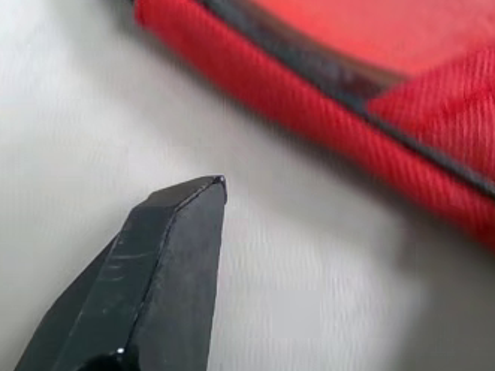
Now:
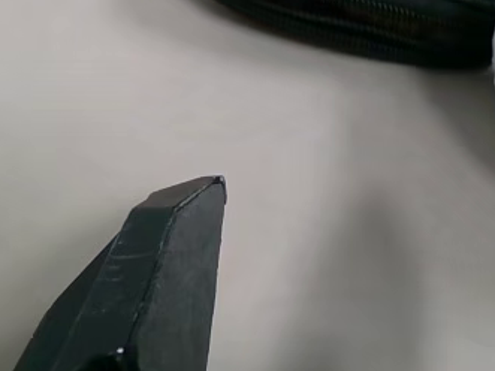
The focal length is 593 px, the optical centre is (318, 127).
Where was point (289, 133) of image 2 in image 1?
hidden
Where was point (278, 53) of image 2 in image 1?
hidden
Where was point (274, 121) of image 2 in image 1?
hidden
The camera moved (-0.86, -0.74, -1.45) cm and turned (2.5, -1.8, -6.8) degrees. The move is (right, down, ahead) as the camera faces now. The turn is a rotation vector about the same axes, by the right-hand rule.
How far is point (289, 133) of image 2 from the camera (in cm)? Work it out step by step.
Same point in image 1: hidden, so can't triangulate
Estimated depth ≈ 16.0 cm
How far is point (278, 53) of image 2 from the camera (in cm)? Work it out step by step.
Same point in image 1: hidden, so can't triangulate
Estimated depth ≈ 17.8 cm
